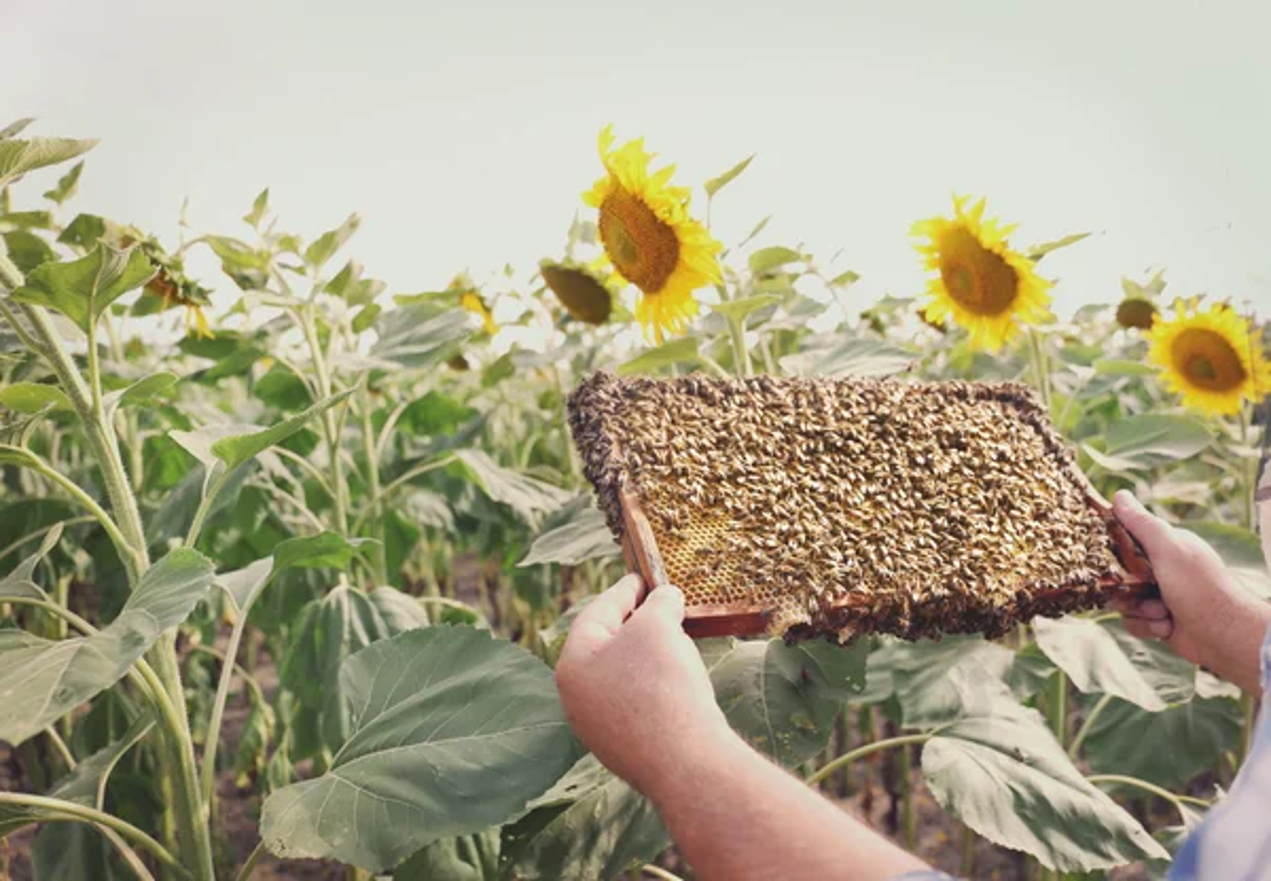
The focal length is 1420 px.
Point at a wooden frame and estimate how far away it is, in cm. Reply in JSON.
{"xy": [759, 615], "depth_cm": 116.8}
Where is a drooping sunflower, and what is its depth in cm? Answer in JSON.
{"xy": [651, 236], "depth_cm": 157.9}
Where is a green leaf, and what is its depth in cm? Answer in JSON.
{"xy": [426, 750], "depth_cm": 123.6}
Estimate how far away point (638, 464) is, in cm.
126.1
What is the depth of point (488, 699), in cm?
125.7
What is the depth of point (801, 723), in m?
1.37
